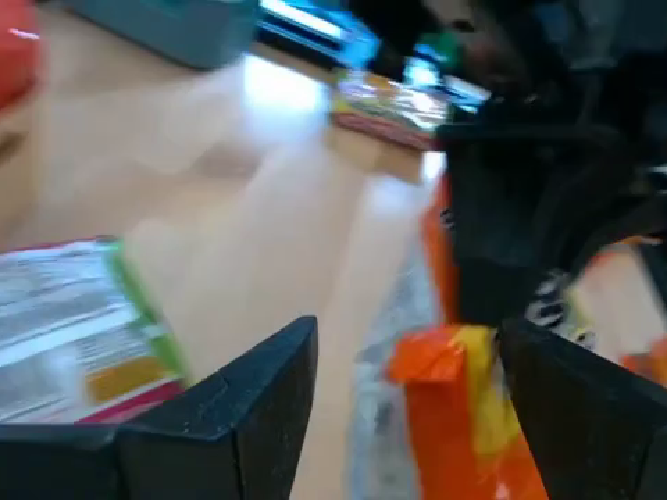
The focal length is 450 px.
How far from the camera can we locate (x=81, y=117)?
38.1 cm

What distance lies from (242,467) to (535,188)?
0.418ft

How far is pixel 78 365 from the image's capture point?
0.690 feet

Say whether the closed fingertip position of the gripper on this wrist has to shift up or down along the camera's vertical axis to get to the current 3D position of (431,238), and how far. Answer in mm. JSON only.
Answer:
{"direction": "up", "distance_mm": 25}

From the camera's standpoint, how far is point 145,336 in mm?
233

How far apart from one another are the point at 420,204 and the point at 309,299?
0.584ft

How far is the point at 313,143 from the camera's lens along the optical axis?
458 mm

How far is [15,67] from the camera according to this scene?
0.233 meters

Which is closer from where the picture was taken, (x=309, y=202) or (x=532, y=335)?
(x=532, y=335)

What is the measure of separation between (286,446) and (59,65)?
18.22 inches

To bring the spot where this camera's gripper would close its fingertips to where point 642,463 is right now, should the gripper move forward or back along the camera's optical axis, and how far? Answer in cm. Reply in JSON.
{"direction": "back", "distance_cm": 5.2}

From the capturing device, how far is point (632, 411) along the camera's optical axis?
0.059 metres

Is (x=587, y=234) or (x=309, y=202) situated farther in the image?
(x=309, y=202)

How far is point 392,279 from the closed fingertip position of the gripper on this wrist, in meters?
0.248

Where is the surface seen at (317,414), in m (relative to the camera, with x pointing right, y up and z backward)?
(-0.009, -0.095, -0.259)

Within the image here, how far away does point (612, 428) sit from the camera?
0.062 meters

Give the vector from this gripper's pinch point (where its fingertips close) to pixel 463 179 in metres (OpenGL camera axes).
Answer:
(0.029, 0.046, -0.052)

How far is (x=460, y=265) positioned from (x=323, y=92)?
43.7cm

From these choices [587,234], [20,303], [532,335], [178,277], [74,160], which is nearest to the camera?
[532,335]

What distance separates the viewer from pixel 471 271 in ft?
0.512

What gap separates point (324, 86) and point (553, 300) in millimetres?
463

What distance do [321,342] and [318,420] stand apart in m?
0.053

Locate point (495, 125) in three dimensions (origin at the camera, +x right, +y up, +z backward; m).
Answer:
(0.054, 0.042, -0.147)

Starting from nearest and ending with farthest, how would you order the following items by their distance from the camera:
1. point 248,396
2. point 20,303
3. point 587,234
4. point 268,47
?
point 248,396 < point 587,234 < point 20,303 < point 268,47

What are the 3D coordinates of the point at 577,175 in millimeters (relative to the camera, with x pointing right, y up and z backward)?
(78, 24, -137)

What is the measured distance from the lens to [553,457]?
0.260 ft
